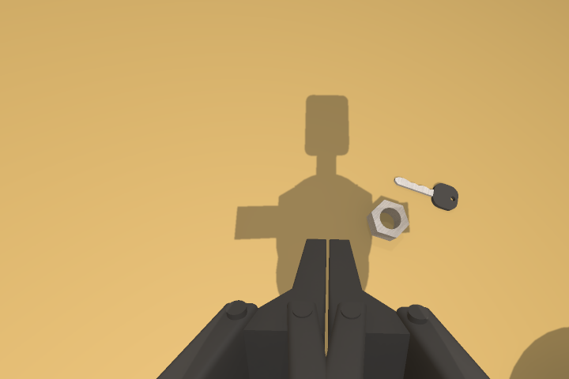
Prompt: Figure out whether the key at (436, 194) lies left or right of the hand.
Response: Hmm, right.

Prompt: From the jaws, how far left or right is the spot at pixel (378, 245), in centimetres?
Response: I'd say 3.8 centimetres to the right.

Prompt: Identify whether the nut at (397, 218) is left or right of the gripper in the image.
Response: Right.

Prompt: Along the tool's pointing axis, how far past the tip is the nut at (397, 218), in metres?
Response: Looks like 0.115 metres.

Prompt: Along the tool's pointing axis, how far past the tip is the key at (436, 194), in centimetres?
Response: Close to 13.8 centimetres.

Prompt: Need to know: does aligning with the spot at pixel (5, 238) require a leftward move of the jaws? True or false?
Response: True.

